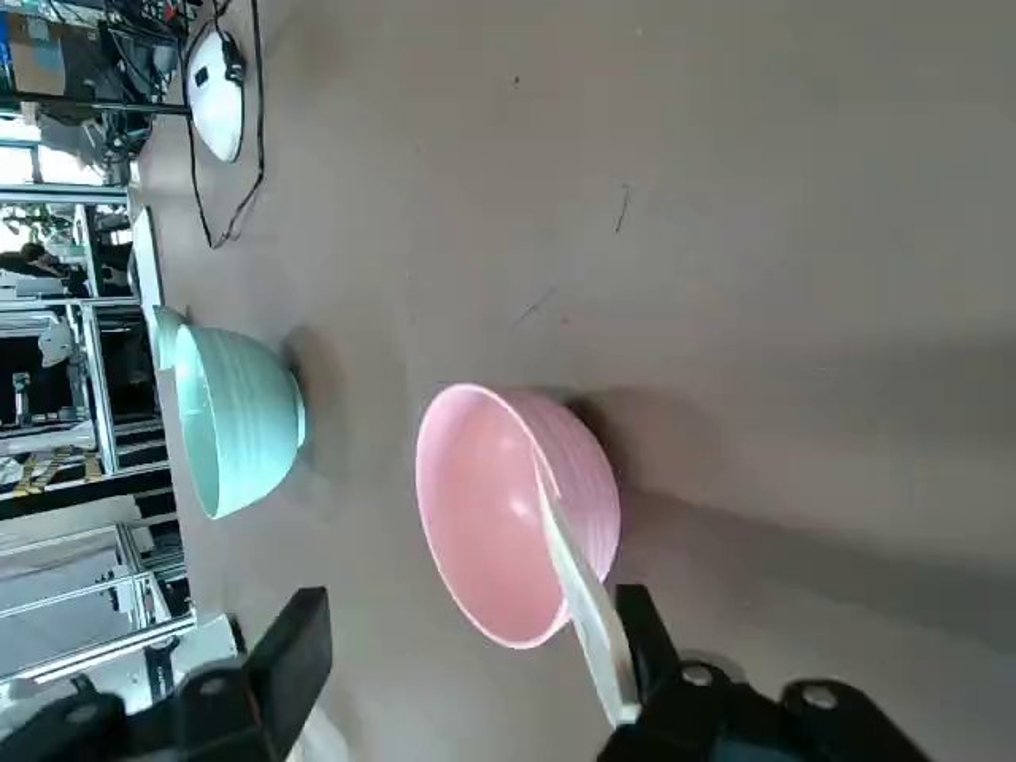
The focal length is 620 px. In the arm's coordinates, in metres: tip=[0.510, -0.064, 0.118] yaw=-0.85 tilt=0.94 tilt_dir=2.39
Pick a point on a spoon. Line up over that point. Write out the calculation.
Spoon: at (580, 610)
Where the gripper would land: (589, 555)
Gap right in the image ≈ 0.006 m
Gap up in the image ≈ -0.011 m
Image right, in the arm's axes = (cos(yaw), sin(yaw)) = (cos(-0.85), sin(-0.85)) = (0.660, -0.751)
Image up, in the arm's axes = (-sin(yaw), cos(yaw)) = (0.751, 0.660)
Move = gap right × image right + gap up × image up = 0.006 × (0.660, -0.751) + (-0.011) × (0.751, 0.660) = (-0.004, -0.012) m
Goal = tip + move = (0.510, -0.064) + (-0.004, -0.012) = (0.506, -0.076) m
Distance to move = √((-0.004)² + (-0.012)²) = 0.013 m
Lined up before the move (within 0.02 m)? 0.013 < 0.02, so yes
